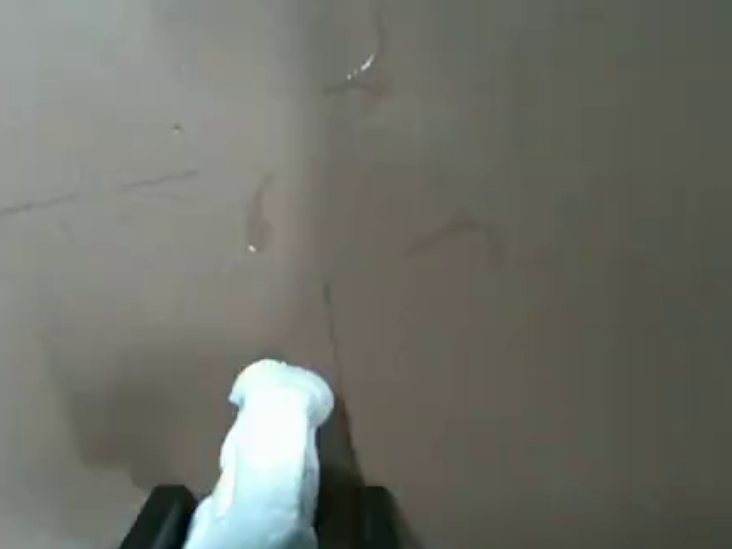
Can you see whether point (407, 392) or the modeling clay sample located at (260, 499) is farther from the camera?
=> point (407, 392)
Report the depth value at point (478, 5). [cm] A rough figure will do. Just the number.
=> 14
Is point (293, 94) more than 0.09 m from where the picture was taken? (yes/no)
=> Yes.
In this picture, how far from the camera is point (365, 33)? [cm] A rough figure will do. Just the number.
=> 14
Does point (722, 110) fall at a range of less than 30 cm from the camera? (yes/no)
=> Yes.
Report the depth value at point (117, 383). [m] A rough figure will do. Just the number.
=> 0.15
